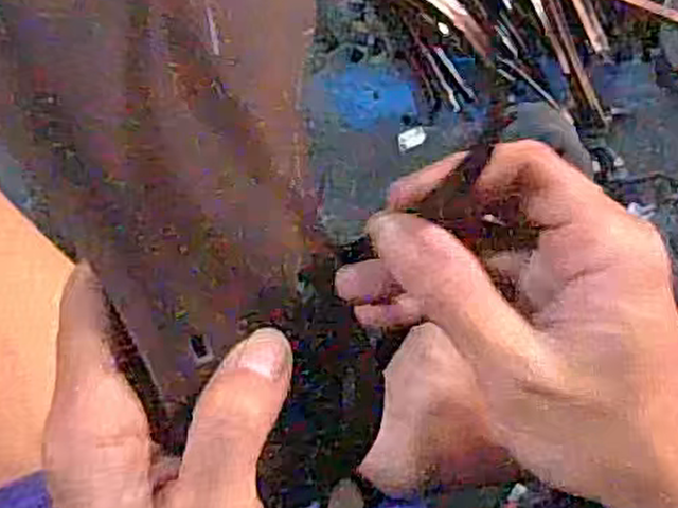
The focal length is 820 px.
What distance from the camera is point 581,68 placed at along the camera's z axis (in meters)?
0.537

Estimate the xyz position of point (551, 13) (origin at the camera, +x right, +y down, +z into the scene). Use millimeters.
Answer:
(145, -165, 531)

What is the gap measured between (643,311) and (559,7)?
35.4 cm

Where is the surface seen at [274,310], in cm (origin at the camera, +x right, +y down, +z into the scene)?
(-1.9, 1.7, 26.8)

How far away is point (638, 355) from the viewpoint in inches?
9.23

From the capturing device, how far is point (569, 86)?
0.536 metres

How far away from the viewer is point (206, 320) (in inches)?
10.19

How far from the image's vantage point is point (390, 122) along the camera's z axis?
54.3cm

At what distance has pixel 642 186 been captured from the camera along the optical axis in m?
0.546

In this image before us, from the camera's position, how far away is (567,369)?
0.752 feet

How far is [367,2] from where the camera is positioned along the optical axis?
54.8cm

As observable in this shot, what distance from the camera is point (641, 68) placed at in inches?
21.35

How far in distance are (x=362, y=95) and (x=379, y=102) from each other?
1.2cm

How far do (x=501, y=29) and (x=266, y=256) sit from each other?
1.106ft

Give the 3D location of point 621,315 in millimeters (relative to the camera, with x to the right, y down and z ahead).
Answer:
(83, 18, 232)

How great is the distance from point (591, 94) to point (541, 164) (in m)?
0.325

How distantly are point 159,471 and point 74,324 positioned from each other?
5.0 centimetres
